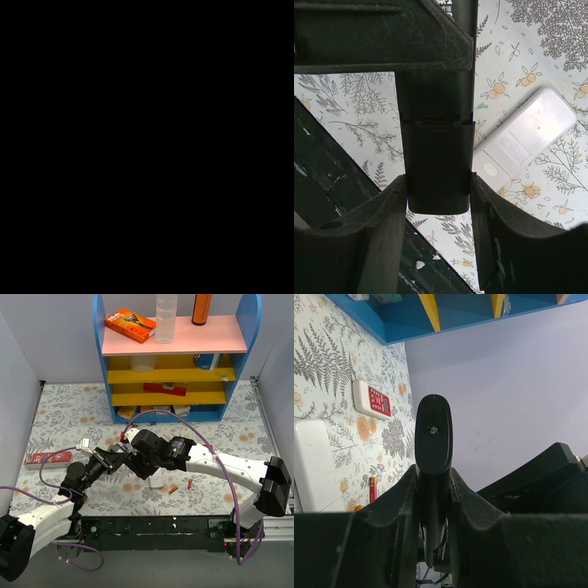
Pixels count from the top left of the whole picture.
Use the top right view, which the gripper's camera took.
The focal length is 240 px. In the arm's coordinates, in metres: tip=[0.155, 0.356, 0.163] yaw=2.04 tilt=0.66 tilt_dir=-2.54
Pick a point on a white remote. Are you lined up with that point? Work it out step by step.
White remote: at (527, 138)
Going straight down, the gripper lands at: (439, 180)
Offset right in the picture ~ 0.082 m
Offset up in the picture ~ 0.005 m
Picture right, in the arm's axes = (cos(yaw), sin(yaw)) = (cos(2.04), sin(2.04)) = (-0.452, 0.892)
Picture up, in the arm's axes = (-sin(yaw), cos(yaw)) = (-0.892, -0.452)
Move = offset right * picture right + offset up * picture up = 0.082 * (-0.452, 0.892) + 0.005 * (-0.892, -0.452) = (-0.042, 0.071) m
Goal = tip + move = (0.155, 0.356) + (-0.042, 0.071) = (0.113, 0.427) m
Distance to move = sqrt((-0.042)**2 + 0.071**2) = 0.082 m
Lined up (within 0.02 m)? 0.082 >= 0.02, so no
